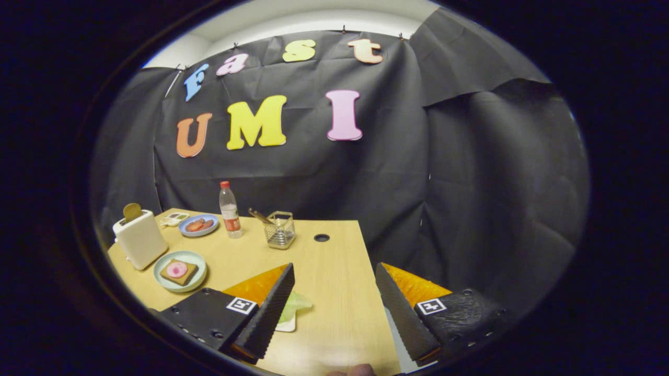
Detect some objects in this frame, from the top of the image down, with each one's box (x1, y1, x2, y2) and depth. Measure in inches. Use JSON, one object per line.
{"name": "pink letter", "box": [326, 90, 362, 140], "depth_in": 29.9}
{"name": "yellow letter", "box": [227, 95, 287, 150], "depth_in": 29.3}
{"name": "plastic bottle", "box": [219, 181, 244, 238], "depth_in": 19.5}
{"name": "metal wire basket", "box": [264, 211, 296, 250], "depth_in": 19.0}
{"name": "green lettuce leaf", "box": [278, 291, 313, 324], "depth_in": 10.0}

